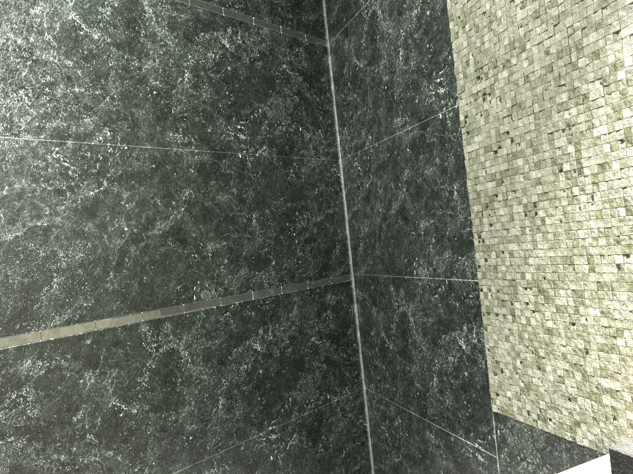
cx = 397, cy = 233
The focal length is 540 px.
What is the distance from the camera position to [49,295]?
1551 millimetres

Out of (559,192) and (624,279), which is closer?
(624,279)

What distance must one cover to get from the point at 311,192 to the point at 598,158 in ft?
4.85

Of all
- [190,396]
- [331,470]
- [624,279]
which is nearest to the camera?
[624,279]

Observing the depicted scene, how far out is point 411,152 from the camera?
6.46 ft

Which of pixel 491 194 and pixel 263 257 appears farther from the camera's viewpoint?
pixel 263 257

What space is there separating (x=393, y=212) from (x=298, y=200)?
0.47 metres

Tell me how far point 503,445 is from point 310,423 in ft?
3.22

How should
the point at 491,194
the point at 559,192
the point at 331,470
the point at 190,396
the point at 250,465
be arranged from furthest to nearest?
1. the point at 331,470
2. the point at 250,465
3. the point at 190,396
4. the point at 491,194
5. the point at 559,192

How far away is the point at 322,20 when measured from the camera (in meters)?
2.58

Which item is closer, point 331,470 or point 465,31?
point 465,31

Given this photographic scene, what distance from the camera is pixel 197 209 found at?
196cm

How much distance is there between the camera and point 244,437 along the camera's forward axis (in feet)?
6.68

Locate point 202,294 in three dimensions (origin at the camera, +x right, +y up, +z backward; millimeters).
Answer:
(-703, -223, -1945)

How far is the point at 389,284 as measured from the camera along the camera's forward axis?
2.24 m

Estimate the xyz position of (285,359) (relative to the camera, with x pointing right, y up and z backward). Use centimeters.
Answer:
(-46, -52, -223)

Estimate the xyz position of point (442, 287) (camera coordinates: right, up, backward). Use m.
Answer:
(0.15, -0.19, -1.86)

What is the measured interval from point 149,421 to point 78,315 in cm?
42

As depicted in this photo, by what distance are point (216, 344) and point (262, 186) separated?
653 millimetres

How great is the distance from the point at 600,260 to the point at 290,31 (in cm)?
179

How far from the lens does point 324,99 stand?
2.55m

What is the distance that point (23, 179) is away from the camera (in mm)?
1525

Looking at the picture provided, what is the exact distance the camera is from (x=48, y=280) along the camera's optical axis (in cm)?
155
